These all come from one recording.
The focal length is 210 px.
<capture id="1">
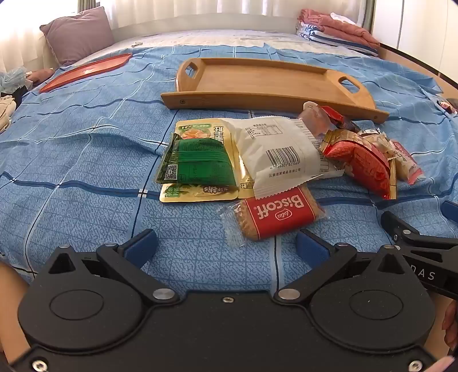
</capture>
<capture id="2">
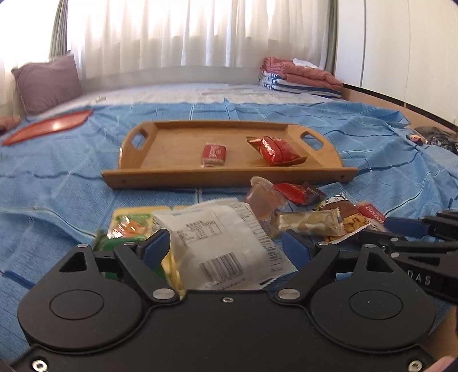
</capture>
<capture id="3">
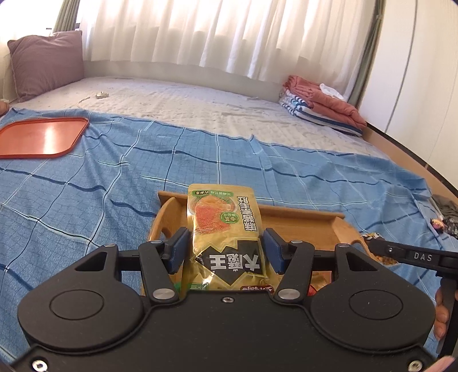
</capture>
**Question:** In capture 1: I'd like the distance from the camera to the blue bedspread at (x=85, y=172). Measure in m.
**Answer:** 0.192

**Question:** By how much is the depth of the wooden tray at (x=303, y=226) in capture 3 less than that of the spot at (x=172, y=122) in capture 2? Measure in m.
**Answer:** 0.090

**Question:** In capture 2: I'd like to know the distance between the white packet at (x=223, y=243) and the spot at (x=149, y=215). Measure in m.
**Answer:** 0.100

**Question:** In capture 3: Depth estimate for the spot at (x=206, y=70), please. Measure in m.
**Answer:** 1.364

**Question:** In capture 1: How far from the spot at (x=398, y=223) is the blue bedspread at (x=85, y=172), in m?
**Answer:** 0.298

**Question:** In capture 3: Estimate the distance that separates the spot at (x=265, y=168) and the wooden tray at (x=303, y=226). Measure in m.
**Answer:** 0.197

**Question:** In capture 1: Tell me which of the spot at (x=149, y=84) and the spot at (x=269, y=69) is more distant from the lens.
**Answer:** spot at (x=269, y=69)

